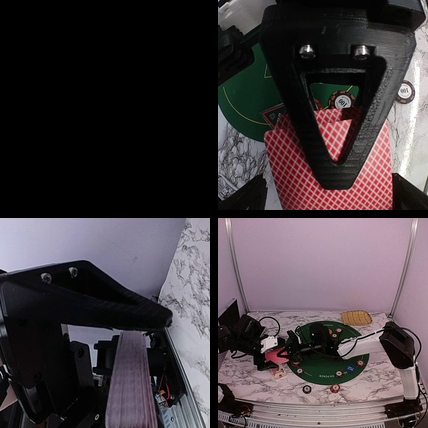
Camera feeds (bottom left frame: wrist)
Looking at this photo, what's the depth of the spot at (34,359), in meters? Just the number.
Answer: 0.115
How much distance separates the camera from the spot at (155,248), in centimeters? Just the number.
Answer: 46.3
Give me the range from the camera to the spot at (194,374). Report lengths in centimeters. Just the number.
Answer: 29.1
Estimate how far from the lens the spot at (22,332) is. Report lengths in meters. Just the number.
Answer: 0.106
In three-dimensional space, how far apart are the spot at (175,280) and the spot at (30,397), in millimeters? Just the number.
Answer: 386
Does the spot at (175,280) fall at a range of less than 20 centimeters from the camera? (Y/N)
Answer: N
